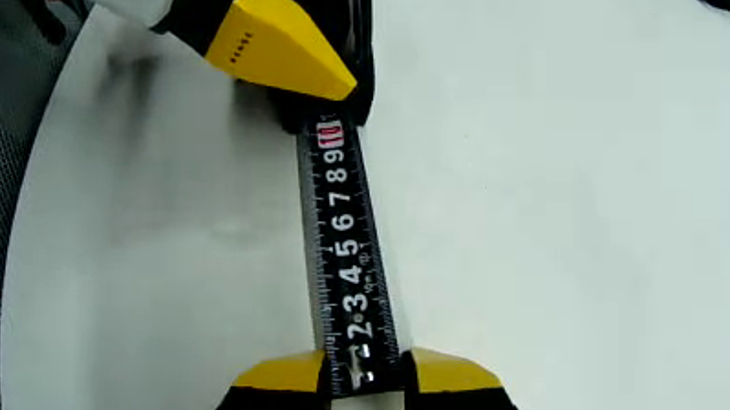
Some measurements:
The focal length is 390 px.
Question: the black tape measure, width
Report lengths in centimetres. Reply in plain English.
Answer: Approximately 2.3 cm.

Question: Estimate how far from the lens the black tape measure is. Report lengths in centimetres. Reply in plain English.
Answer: 12.3 cm.

